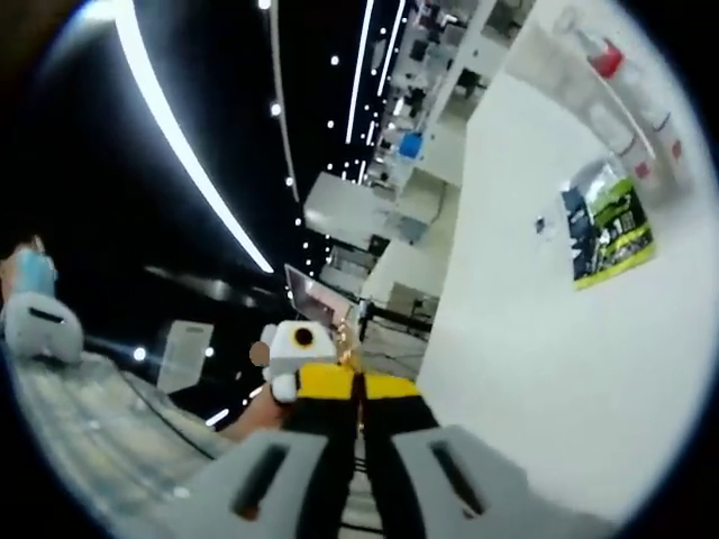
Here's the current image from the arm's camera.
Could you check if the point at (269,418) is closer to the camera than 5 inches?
no

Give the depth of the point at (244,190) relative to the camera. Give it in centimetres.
I'd estimate 307.2 centimetres.

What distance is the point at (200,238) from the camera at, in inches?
100.4 inches from the camera.

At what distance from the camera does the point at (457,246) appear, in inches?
Close to 23.7 inches.

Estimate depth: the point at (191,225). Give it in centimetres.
Roughly 230.7 centimetres.

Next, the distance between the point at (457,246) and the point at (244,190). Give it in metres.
I get 3.357 metres.

